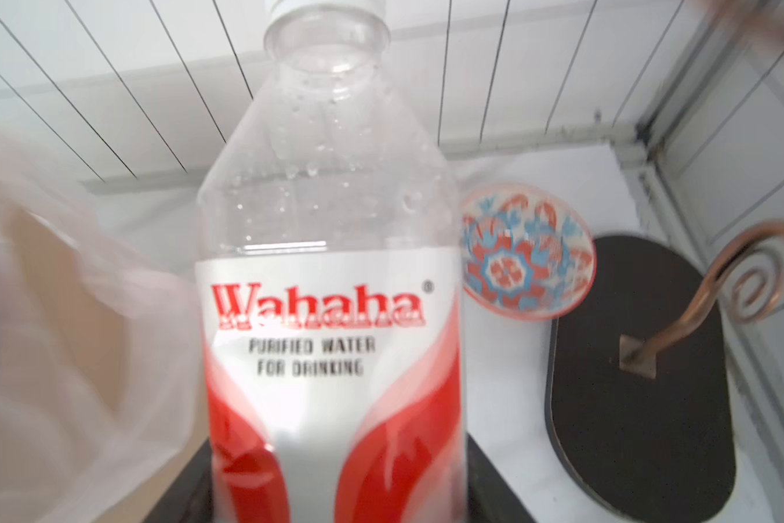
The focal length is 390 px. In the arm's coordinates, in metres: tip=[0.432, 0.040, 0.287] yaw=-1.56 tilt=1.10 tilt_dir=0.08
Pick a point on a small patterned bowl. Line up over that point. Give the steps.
Small patterned bowl: at (523, 250)
Where the gripper would land: (344, 452)
Error right in the image ≈ 0.150 m
Error up in the image ≈ 0.202 m
Image right, in the arm's axes = (cos(yaw), sin(yaw)) = (cos(-1.56), sin(-1.56)) = (0.011, -1.000)
Image up, in the arm's axes = (-sin(yaw), cos(yaw)) = (1.000, 0.011)
Move = error right × image right + error up × image up = 0.150 × (0.011, -1.000) + 0.202 × (1.000, 0.011) = (0.204, -0.148) m
Goal = tip + move = (0.432, 0.040) + (0.204, -0.148) = (0.636, -0.108) m
Distance to move = √(0.204² + (-0.148)²) = 0.252 m
Lined up to begin with (within 0.02 m)? 0.252 ≥ 0.02, so no
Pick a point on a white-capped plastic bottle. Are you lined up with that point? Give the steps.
White-capped plastic bottle: at (334, 305)
Where the gripper would land: (344, 452)
Error right in the image ≈ 0.004 m
Error up in the image ≈ 0.013 m
Image right, in the arm's axes = (cos(yaw), sin(yaw)) = (cos(-1.56), sin(-1.56)) = (0.011, -1.000)
Image up, in the arm's axes = (-sin(yaw), cos(yaw)) = (1.000, 0.011)
Move = error right × image right + error up × image up = 0.004 × (0.011, -1.000) + 0.013 × (1.000, 0.011) = (0.013, -0.004) m
Goal = tip + move = (0.432, 0.040) + (0.013, -0.004) = (0.445, 0.036) m
Distance to move = √(0.013² + (-0.004)²) = 0.014 m
Lined up (within 0.02 m)? 0.014 < 0.02, so yes
